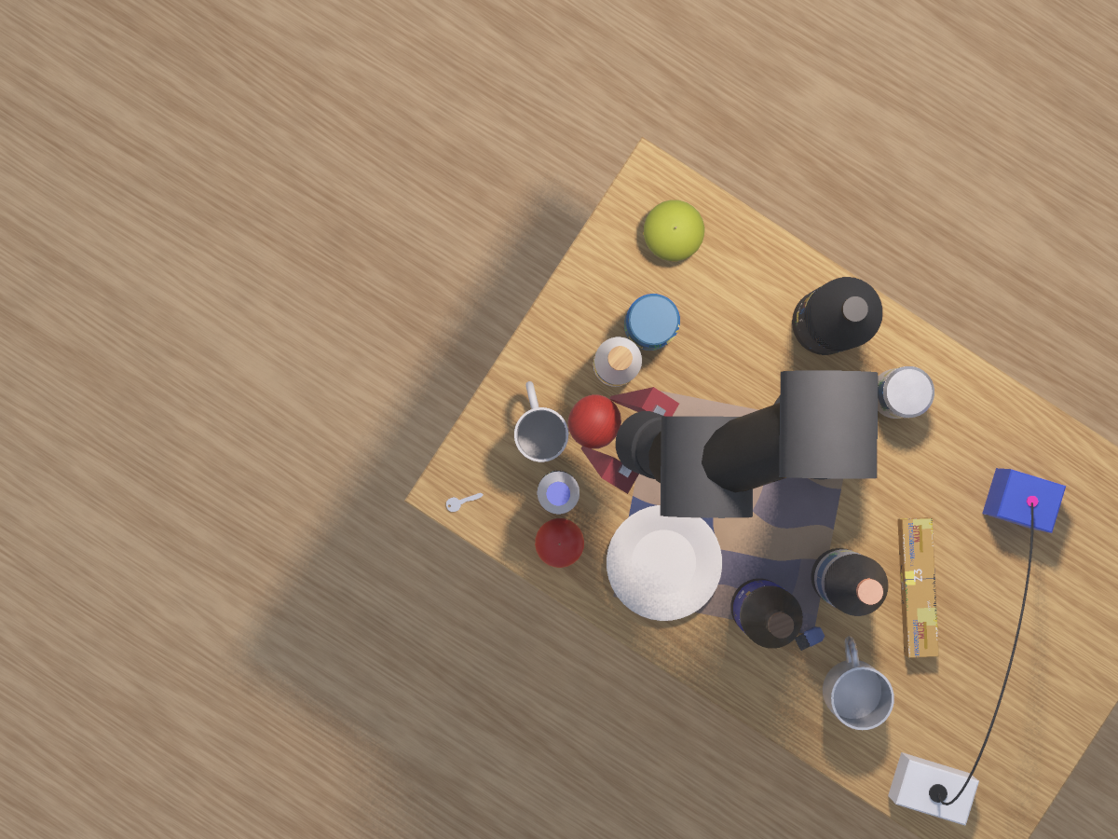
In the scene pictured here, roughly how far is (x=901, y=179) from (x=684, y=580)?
0.958 m

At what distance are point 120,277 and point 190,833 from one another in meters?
0.901

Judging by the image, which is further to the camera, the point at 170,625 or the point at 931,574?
the point at 170,625

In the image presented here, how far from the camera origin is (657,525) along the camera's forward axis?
301.6 centimetres

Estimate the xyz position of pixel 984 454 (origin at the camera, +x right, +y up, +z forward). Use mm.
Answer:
(566, -46, 3025)

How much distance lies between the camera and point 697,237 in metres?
2.965

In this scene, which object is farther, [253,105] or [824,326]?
[253,105]

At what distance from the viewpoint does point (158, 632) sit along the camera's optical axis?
11.989ft

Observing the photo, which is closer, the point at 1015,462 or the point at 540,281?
the point at 1015,462

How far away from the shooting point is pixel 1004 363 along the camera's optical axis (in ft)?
12.000

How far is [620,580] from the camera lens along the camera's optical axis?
9.873 feet

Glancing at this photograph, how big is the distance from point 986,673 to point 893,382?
16.80 inches

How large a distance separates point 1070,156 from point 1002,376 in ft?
2.523

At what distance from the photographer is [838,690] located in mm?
3018

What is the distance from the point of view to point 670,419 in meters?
2.541

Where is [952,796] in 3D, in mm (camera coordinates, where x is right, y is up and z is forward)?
(510, -489, 2947)

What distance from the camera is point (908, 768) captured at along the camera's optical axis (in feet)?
9.670
